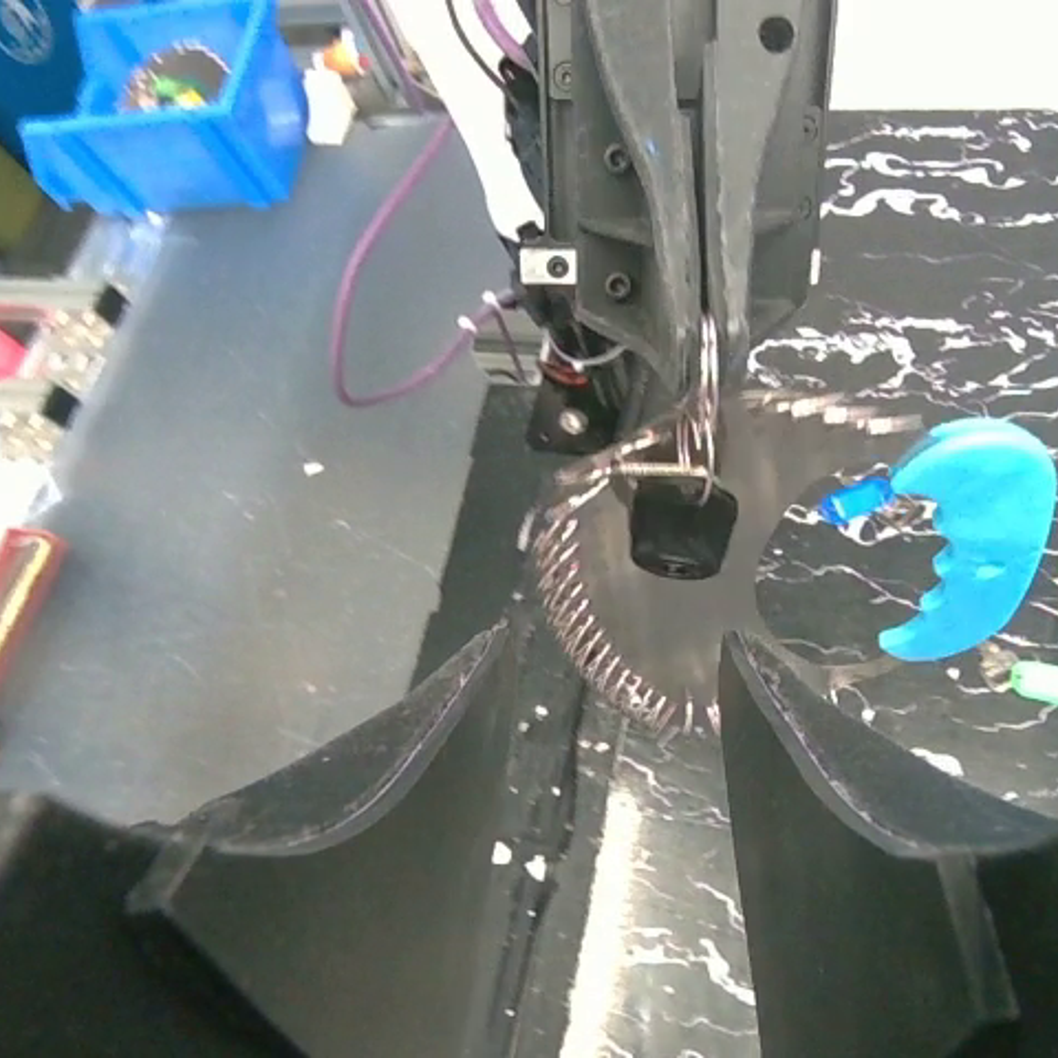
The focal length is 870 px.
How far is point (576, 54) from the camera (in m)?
0.197
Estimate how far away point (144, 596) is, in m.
0.658
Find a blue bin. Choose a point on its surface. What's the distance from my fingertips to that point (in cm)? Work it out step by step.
Where the fingertips would meet: at (616, 652), depth ≈ 14.9 cm
Blue bin: at (230, 153), depth ≈ 74.7 cm
Forward = object depth - fingertip depth = 74.7 - 14.9 = 59.8 cm
Right of the fingertips ≈ -34.3 cm
Down from the fingertips ≈ -35.5 cm
Straight-line distance = √(forward² + right² + down²) = √(59.8² + (-34.3)² + (-35.5)²) = 77.5 cm
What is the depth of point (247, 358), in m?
0.737
